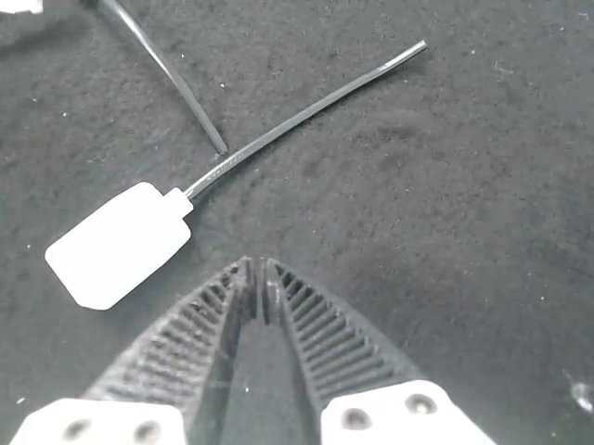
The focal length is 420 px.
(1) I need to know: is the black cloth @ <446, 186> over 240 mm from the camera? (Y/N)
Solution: N
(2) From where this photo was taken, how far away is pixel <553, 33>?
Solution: 205 mm
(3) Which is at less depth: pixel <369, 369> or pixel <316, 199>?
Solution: Pixel <369, 369>
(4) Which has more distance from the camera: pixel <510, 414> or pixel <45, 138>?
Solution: Pixel <45, 138>
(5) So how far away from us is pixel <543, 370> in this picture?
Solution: 164 mm
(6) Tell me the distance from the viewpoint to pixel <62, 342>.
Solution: 172 mm
